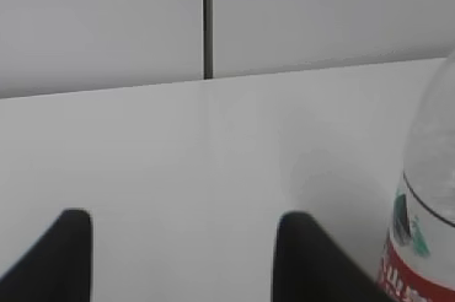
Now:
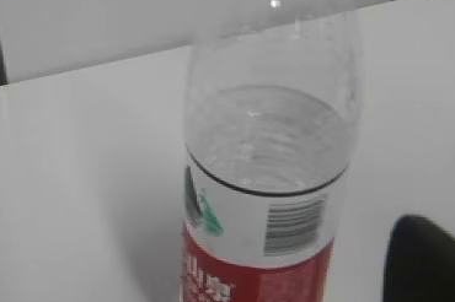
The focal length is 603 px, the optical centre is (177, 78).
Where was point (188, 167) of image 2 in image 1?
[404, 195]
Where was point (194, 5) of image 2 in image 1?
[394, 22]
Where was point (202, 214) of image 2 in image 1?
[411, 236]
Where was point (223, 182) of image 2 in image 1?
[437, 215]
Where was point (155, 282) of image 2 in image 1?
hidden
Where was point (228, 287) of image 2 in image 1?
[425, 301]
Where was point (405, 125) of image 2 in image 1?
out of view
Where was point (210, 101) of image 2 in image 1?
[434, 146]
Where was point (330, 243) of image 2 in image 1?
out of view
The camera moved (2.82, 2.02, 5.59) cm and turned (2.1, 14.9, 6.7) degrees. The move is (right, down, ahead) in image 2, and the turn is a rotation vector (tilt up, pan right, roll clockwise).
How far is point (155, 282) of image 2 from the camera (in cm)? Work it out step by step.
Match in image 1: hidden, so can't triangulate
Depth ≈ 31.2 cm
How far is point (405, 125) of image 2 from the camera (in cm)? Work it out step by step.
Match in image 1: out of view, so can't triangulate
Depth ≈ 43.0 cm
